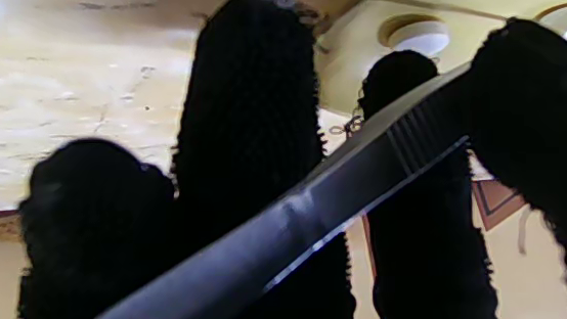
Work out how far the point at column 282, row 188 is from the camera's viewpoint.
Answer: approximately 8.4cm
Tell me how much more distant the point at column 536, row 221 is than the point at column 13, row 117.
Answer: approximately 23.6cm
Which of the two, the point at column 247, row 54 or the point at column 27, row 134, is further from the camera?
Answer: the point at column 27, row 134
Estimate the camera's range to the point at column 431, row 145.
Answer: approximately 9.4cm
